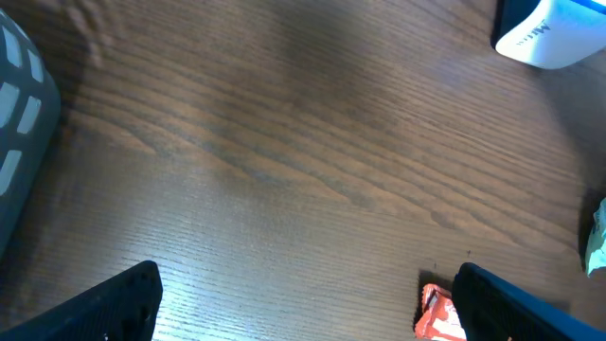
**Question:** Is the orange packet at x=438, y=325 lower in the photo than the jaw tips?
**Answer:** Yes.

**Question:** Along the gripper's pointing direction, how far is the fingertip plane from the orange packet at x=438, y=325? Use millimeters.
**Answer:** About 108 mm, forward only.

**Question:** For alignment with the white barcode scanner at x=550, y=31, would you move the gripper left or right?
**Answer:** Pretty sure it's right.

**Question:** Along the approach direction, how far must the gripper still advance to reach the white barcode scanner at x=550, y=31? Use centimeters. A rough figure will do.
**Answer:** It's 23 cm.

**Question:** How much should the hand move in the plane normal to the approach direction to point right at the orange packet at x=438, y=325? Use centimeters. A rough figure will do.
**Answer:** Aligning the claw with the orange packet at x=438, y=325 in the gripper's own frame takes 12 cm to the right and 16 cm down.

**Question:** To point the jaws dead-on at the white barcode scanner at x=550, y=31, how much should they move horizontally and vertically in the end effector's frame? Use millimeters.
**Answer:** Shift 220 mm to the right and 64 mm up.

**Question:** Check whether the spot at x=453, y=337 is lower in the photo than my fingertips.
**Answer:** Yes.

